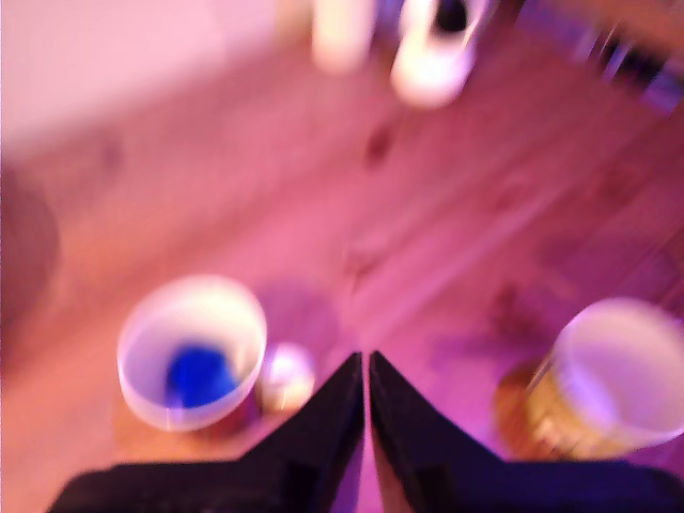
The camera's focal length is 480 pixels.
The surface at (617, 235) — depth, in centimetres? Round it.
44 centimetres
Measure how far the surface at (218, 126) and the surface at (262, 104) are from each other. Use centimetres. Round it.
6 centimetres
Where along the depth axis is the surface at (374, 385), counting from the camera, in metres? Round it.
0.11 metres
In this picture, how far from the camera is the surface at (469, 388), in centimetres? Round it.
35 centimetres
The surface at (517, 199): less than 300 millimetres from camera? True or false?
false
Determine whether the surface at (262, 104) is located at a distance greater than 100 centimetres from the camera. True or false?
false
